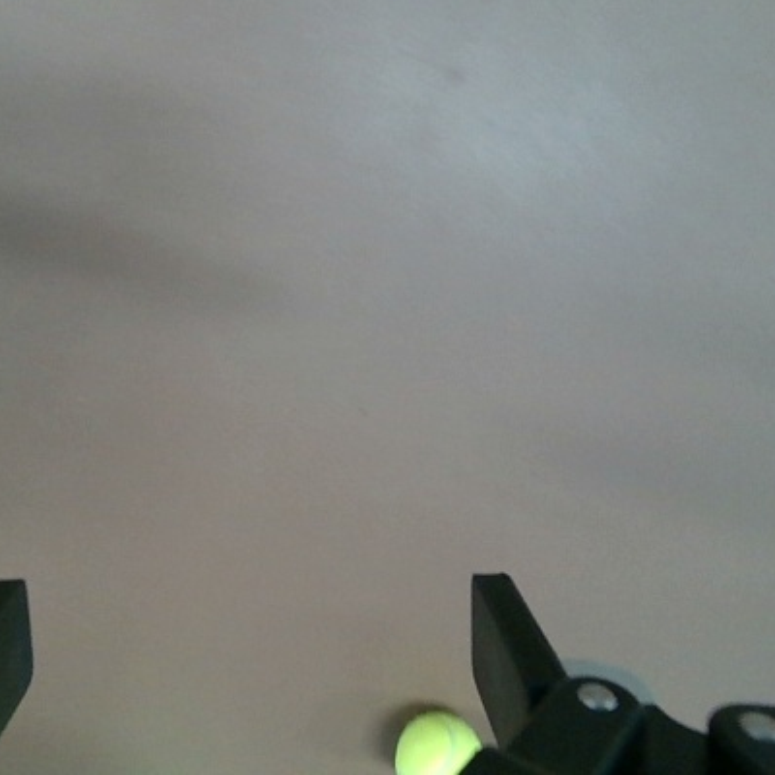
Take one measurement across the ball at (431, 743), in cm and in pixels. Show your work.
Physical size ≈ 6.1 cm
Edge pixels: (398, 743), (479, 743)
Apparent size = 479 - 398 = 81 px
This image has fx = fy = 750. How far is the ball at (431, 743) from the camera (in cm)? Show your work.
Distance from the camera = focal length * physical size / apparent size = 750 * 6.1 / 81 = 56.5 cm
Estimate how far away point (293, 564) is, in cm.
54.9
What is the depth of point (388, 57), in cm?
45.4
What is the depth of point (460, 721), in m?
0.577
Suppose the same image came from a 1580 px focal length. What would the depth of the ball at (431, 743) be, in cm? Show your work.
Distance from the camera = focal length * physical size / apparent size = 1580 * 6.1 / 81 = 119.0 cm
